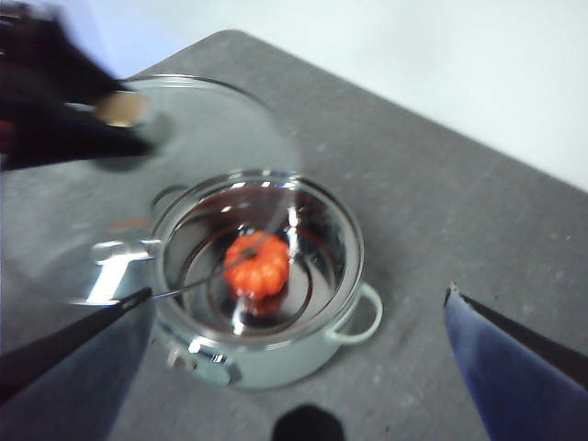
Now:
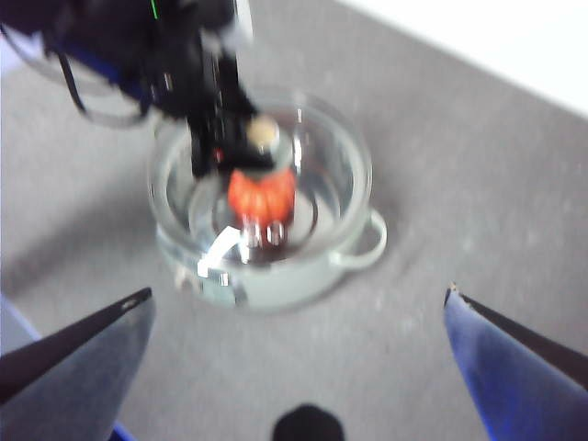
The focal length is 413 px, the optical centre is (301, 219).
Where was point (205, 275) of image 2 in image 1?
[197, 350]
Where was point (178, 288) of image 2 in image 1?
[171, 366]
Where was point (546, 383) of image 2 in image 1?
on the gripper
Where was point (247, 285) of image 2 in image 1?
[241, 362]
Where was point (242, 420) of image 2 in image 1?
out of view
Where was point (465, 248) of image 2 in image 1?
hidden
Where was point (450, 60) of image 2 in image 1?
[437, 132]
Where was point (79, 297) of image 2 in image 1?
hidden
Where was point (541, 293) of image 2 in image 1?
hidden
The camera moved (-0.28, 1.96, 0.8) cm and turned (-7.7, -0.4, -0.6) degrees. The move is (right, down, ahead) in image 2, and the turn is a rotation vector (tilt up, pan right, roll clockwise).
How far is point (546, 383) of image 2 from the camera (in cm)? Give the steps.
Same point in image 1: it moves with the camera, so can't triangulate
Depth ≈ 8.7 cm
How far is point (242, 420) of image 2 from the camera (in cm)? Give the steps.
Same point in image 1: out of view, so can't triangulate
Depth ≈ 44.8 cm
